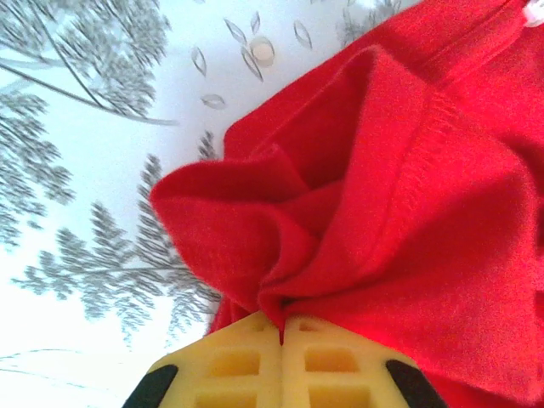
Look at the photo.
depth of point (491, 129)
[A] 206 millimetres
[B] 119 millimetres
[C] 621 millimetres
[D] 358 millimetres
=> [B] 119 millimetres
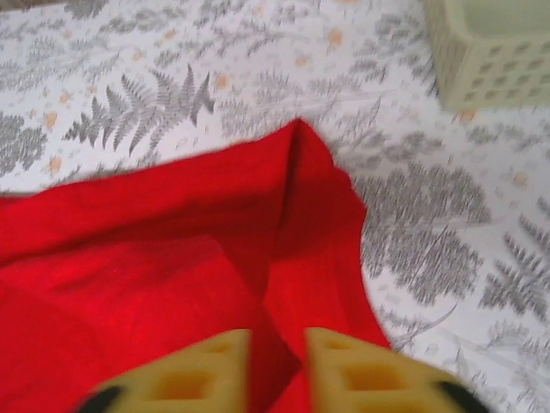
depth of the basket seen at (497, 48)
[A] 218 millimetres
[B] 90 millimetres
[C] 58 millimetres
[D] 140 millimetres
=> [A] 218 millimetres
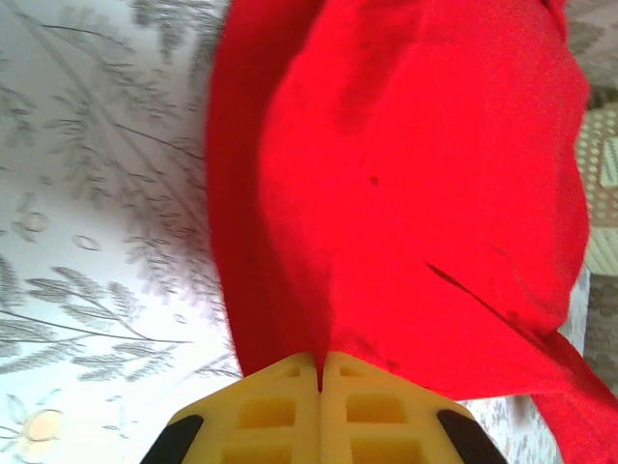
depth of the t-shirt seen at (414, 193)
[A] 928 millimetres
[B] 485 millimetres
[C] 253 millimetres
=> [C] 253 millimetres
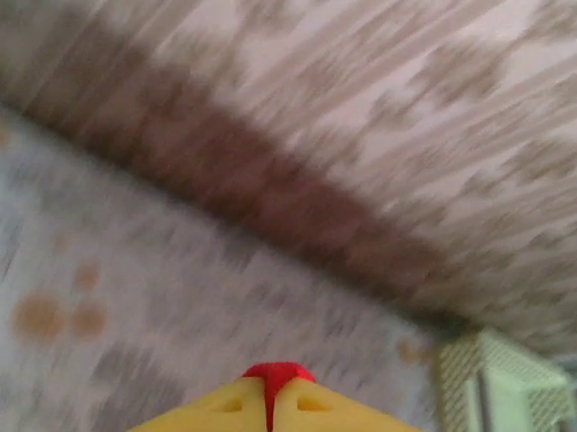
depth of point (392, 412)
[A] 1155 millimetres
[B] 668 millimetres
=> [B] 668 millimetres
